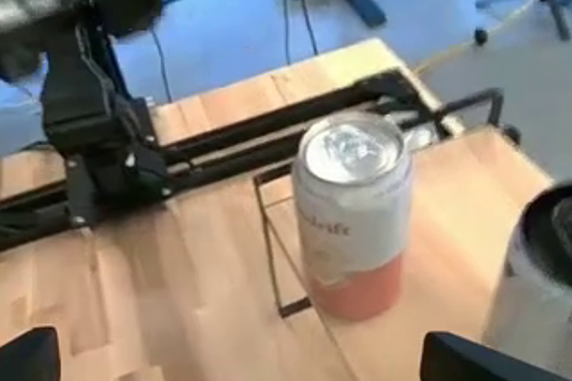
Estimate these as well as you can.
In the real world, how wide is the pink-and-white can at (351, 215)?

My estimate is 6.1 cm.

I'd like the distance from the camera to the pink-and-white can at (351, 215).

Around 30.2 cm.

